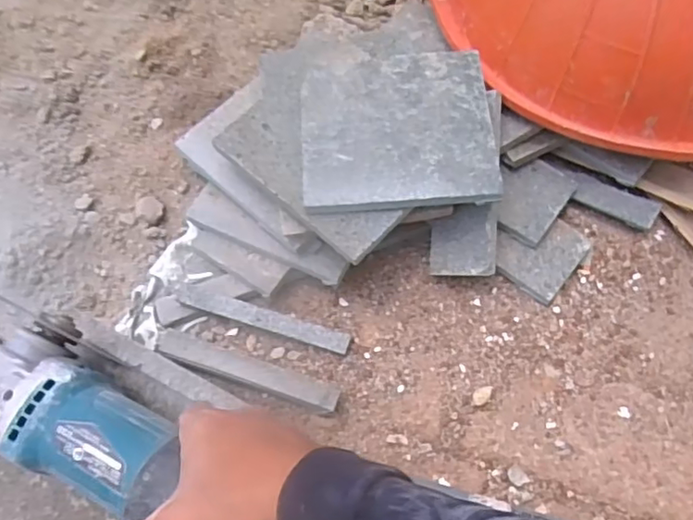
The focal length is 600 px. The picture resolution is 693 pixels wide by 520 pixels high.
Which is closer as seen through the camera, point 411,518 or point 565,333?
point 411,518

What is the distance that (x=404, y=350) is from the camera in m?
0.51

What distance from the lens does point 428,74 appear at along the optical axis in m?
0.49

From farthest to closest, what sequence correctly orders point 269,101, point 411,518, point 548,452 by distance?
point 269,101
point 548,452
point 411,518

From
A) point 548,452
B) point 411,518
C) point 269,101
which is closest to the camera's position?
point 411,518

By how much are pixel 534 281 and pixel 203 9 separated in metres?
0.42

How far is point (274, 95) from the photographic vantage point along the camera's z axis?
20.12 inches

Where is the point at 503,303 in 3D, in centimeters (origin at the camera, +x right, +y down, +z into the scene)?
(13.6, 3.8, 50.7)

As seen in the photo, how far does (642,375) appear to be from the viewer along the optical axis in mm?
477

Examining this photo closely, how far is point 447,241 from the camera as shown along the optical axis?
0.50 meters

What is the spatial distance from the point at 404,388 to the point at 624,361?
7.21 inches

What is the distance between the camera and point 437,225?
1.668 ft

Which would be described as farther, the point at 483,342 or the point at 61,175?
the point at 61,175

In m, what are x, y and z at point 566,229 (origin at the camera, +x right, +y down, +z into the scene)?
(0.192, -0.026, 0.511)

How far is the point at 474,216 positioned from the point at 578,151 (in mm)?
120

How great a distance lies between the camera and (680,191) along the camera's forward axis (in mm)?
511

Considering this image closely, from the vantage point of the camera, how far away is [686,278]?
0.50 metres

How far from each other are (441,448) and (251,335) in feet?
0.61

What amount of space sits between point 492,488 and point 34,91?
539 mm

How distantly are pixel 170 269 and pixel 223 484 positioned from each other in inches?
11.00

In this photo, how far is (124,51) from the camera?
59.8 centimetres

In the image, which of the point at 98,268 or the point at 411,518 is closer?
the point at 411,518

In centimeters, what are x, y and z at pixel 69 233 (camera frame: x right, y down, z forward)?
(-23.4, -2.2, 53.0)
